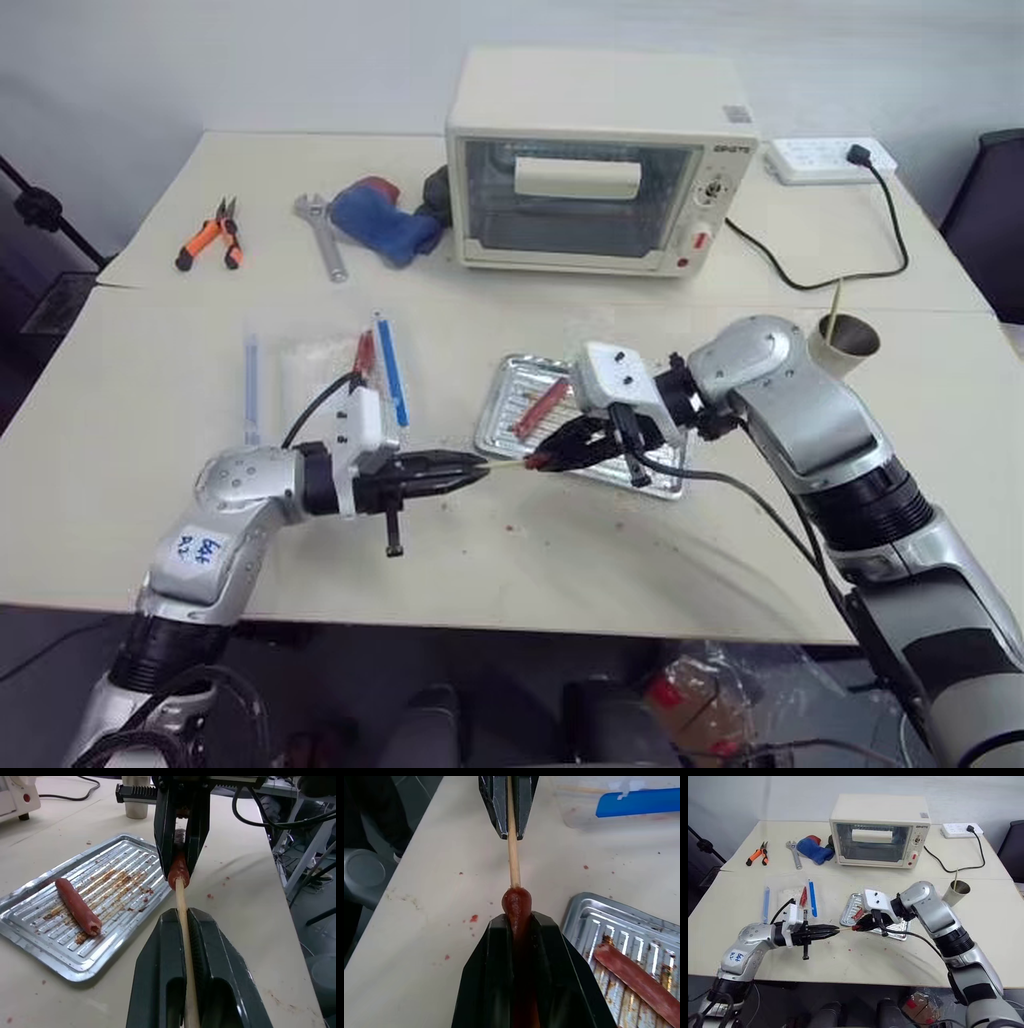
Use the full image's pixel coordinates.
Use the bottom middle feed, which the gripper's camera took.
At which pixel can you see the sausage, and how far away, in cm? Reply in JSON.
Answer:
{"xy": [516, 906], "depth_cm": 8.8}

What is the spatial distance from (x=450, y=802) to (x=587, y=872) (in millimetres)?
180

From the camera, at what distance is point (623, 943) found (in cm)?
17.2

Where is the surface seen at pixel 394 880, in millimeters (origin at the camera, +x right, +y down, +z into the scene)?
(-112, -21, 202)

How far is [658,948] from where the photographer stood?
16.9 cm

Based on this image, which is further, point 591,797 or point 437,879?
point 591,797

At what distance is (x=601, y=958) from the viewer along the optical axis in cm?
16.1

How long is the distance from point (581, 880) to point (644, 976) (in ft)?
0.314

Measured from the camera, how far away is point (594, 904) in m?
0.184

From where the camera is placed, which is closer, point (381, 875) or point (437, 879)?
point (437, 879)

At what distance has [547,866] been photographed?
0.209m

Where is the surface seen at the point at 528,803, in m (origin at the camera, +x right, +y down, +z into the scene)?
(0.010, -0.050, 0.104)

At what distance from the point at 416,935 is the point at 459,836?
4.51 inches

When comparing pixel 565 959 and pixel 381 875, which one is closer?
pixel 565 959

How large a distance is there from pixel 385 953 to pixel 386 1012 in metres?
0.047

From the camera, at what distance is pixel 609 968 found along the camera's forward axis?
0.160 meters

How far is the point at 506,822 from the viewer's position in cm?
10.1

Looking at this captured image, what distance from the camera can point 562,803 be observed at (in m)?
0.245
